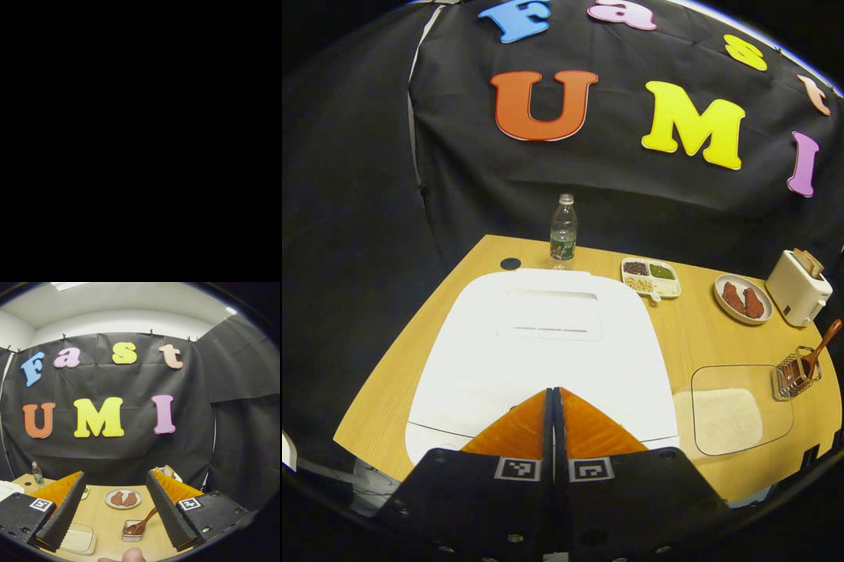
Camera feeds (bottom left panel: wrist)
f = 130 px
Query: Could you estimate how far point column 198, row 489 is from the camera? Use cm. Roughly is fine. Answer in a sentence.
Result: It's 90 cm away.
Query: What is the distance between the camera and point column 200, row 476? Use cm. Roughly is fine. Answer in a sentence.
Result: I'd estimate 90 cm.
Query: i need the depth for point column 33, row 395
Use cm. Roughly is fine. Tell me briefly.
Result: Approximately 71 cm.
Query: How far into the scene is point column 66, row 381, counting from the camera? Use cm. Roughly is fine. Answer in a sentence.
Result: I'd estimate 79 cm.
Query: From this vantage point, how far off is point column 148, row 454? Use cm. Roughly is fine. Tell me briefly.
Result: Roughly 88 cm.
